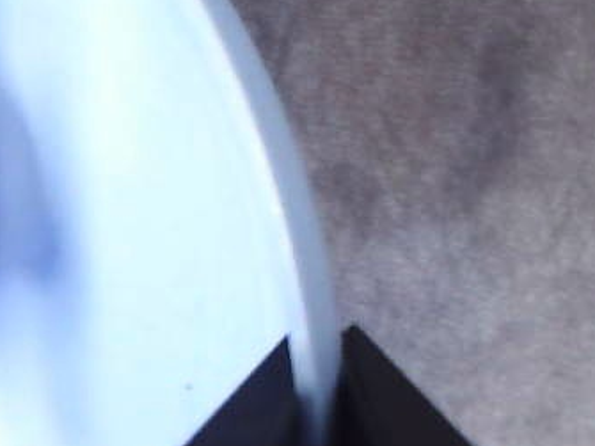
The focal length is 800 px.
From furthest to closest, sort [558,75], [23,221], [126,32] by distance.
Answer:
[558,75]
[23,221]
[126,32]

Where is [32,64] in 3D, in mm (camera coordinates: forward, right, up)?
(165, -54, 33)

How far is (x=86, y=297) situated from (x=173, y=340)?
0.097ft

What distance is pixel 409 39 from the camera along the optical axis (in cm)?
24.6

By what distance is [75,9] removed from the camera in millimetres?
148

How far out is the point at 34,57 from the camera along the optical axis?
0.536ft

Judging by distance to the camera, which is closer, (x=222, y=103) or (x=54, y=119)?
(x=222, y=103)

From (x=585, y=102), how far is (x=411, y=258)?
0.069 m

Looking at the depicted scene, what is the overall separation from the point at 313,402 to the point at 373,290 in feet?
0.503

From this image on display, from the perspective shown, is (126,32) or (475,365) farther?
(475,365)

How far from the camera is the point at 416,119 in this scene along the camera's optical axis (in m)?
0.244

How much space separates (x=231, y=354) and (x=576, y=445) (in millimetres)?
117

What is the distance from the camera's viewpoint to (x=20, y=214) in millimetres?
185

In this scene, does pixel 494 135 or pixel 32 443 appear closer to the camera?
pixel 32 443

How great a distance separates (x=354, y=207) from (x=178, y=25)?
13.7cm

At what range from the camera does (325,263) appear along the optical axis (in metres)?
0.103

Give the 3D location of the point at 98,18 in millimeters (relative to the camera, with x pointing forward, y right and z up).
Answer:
(145, -36, 37)

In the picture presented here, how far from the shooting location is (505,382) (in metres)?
0.226

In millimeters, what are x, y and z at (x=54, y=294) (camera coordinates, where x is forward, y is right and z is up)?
(181, -53, -15)

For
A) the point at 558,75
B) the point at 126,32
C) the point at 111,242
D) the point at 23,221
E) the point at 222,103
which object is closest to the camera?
the point at 222,103

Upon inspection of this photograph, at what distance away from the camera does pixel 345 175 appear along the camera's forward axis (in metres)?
0.259

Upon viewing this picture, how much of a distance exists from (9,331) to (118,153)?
0.215ft

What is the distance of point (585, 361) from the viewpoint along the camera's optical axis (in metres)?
0.212
